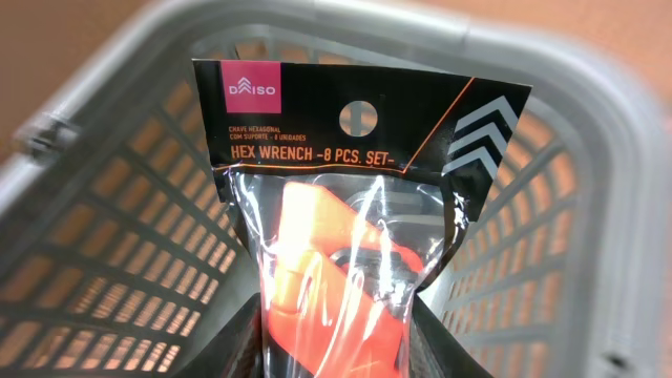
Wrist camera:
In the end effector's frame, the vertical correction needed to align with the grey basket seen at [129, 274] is 10.1 cm down.
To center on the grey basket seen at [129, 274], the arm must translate left.
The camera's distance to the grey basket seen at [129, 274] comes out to 26.0 cm.
